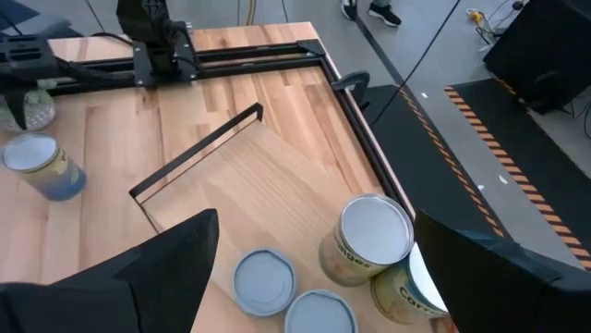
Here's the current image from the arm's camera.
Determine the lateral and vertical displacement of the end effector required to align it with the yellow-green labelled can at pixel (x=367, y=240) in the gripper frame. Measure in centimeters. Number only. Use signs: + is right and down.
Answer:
(5.5, 9.8)
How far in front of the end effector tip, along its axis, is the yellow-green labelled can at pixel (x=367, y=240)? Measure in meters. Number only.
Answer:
0.130
